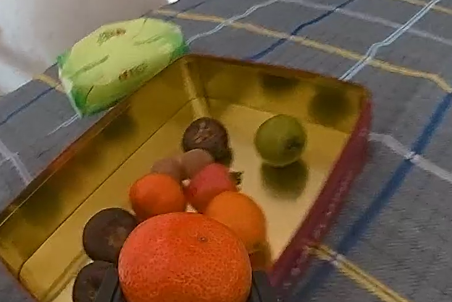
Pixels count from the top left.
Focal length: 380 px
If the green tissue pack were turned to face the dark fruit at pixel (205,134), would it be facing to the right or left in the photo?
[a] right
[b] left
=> a
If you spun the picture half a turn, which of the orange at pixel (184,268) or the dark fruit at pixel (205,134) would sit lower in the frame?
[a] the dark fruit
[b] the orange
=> a
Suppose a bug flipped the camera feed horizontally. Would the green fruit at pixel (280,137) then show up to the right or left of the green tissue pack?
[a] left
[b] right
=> a
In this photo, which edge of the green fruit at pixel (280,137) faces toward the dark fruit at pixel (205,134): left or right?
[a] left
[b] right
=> a
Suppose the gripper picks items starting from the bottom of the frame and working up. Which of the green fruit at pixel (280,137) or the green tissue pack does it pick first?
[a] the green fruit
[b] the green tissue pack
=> a
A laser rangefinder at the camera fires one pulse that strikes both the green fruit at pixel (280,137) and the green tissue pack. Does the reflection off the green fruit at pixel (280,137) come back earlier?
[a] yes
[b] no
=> a
